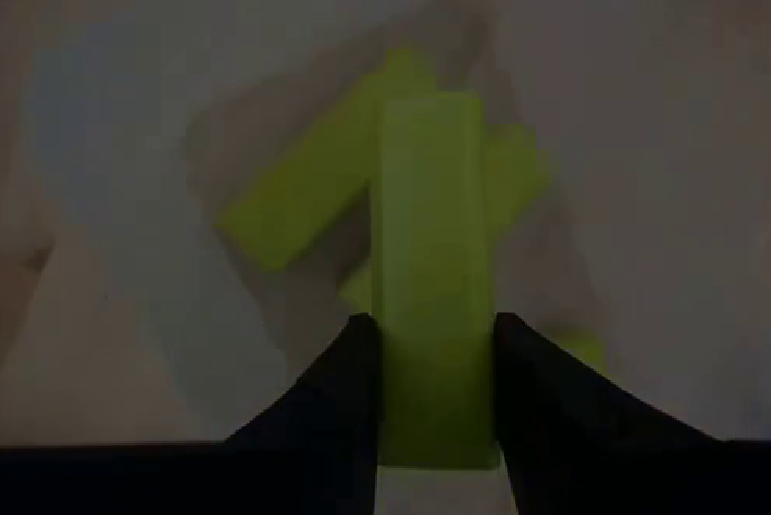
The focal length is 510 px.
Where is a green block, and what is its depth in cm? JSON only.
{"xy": [433, 301], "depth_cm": 9.8}
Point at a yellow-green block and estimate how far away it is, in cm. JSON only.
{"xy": [527, 177], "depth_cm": 14.2}
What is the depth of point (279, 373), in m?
0.172
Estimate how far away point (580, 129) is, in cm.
17.9
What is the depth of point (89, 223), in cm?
15.3
